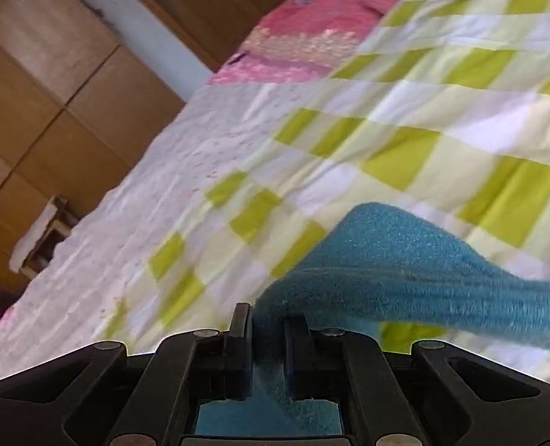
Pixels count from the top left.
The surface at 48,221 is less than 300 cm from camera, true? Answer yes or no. Yes
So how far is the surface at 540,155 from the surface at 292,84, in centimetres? 47.5
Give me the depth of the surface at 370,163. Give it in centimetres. 36.8
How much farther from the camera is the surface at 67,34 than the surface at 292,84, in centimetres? 124.0
